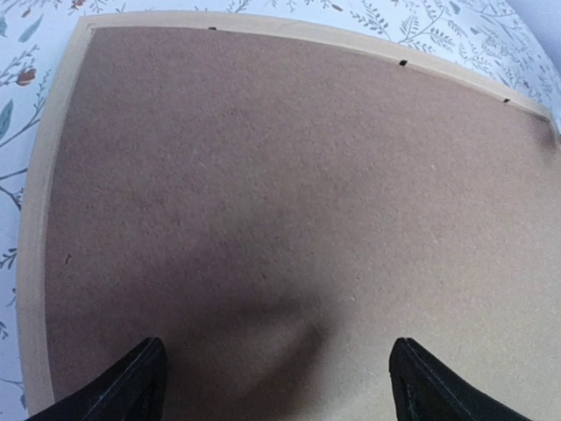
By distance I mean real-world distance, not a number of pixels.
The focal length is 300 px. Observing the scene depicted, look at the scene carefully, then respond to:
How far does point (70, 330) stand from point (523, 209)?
11.07 inches

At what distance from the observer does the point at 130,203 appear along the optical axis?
11.1cm

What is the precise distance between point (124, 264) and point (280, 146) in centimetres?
8.4

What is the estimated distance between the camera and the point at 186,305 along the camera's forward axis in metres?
0.105

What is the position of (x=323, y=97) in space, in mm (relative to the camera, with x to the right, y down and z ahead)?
(24, -57, 149)

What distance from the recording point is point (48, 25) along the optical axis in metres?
0.145

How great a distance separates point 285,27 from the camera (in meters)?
0.159

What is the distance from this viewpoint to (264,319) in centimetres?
11.1

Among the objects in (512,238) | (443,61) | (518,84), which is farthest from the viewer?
(518,84)

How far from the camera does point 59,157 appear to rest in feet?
0.350

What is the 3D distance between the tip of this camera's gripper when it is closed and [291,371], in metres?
0.022

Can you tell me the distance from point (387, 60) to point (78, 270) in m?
0.202

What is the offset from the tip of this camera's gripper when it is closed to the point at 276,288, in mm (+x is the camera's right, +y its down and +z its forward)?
(-1, -19, 23)

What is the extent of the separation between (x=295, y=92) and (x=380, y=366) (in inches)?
5.49

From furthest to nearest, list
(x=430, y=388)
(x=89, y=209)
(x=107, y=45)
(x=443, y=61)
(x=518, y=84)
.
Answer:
1. (x=518, y=84)
2. (x=443, y=61)
3. (x=107, y=45)
4. (x=89, y=209)
5. (x=430, y=388)

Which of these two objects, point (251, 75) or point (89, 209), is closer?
point (89, 209)

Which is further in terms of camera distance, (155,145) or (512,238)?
(512,238)

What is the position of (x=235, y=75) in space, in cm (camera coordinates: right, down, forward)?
(-2.2, -6.6, 14.1)

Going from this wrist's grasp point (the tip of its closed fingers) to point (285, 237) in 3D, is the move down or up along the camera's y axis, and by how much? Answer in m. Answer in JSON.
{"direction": "up", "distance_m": 0.039}

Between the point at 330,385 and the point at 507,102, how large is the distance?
0.263 meters

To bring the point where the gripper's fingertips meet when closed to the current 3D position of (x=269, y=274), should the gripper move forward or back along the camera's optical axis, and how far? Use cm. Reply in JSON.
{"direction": "forward", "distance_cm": 2.3}

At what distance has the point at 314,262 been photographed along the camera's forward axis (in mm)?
124

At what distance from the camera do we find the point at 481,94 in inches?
7.52

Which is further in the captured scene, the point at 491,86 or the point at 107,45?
the point at 491,86

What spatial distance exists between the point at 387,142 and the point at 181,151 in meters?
0.105

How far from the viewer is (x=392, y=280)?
0.130m

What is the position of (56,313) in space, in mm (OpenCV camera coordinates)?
(-87, 42, 90)
